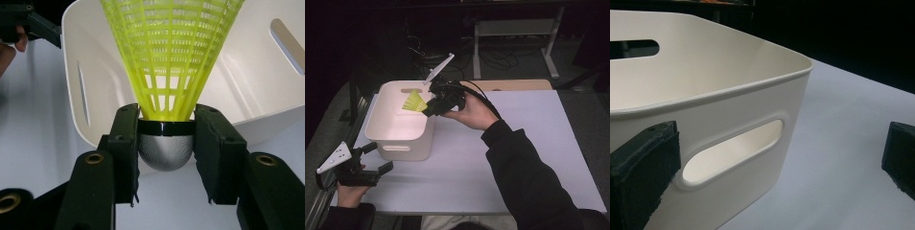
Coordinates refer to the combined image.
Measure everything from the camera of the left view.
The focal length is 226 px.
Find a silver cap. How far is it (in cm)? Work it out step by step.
Pixel: (165, 150)
Opposite edges: (165, 171), (166, 136)
Size in the image = √((166 - 165)² + (171 - 136)²) = 35 px
Actual size ≈ 1.5 cm
Depth = focal length × actual size / size in the image = 226 × 1.5 / 35 = 9.7 cm
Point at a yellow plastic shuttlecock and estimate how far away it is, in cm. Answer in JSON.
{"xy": [171, 48], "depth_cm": 8.3}
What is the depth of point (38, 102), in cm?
35.4
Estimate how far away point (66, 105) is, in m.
0.35
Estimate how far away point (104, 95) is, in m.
0.34
